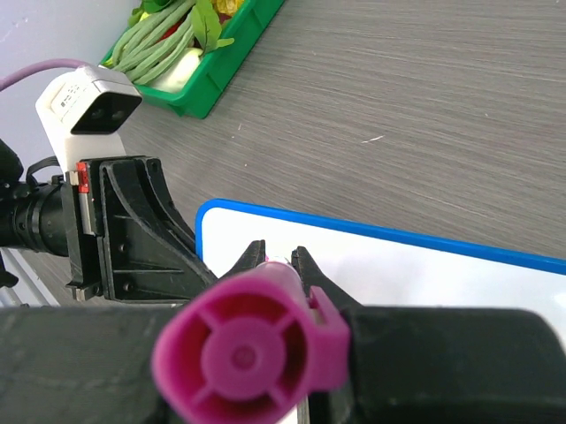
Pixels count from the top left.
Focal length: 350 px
<question>What is the depth value of the surface at (458,230)? Answer in a sentence.</question>
<answer>That's 30.8 centimeters.</answer>
<question>What is the depth value of the surface at (169,119)? Answer in a sentence.</question>
<answer>That's 53.9 centimeters.</answer>
<question>What is the depth value of the surface at (203,150)? Answer in a sentence.</question>
<answer>That's 48.0 centimeters.</answer>
